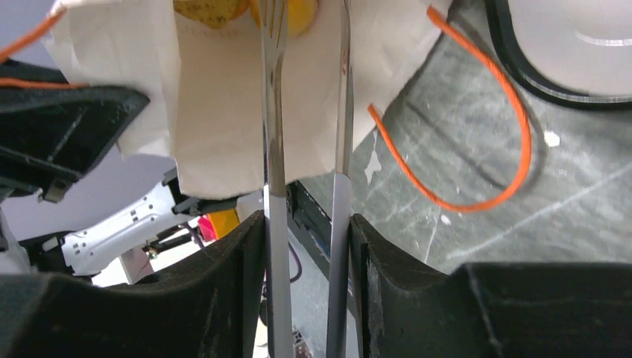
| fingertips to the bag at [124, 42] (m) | 0.140 |
